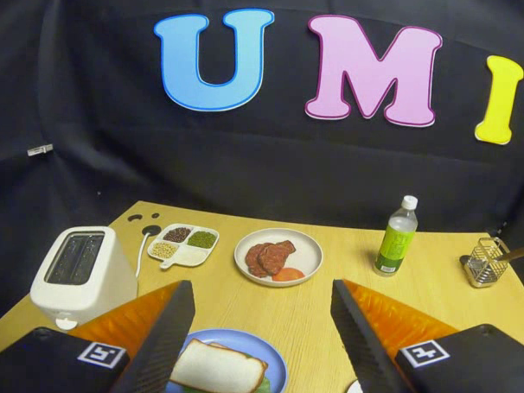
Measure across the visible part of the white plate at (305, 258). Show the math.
Physical span ≈ 20.1 cm
Opposite edges: (234, 257), (322, 257)
Span in the image = 322 - 234 = 88 px
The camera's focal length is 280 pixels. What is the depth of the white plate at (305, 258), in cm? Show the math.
Distance from the camera = focal length * physical span / span in the image = 280 * 20.1 / 88 = 64.0 cm
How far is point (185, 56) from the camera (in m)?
0.674
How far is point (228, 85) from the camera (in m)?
0.695
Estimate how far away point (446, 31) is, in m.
0.536
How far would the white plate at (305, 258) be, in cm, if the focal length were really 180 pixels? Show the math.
Distance from the camera = focal length * physical span / span in the image = 180 * 20.1 / 88 = 41.1 cm
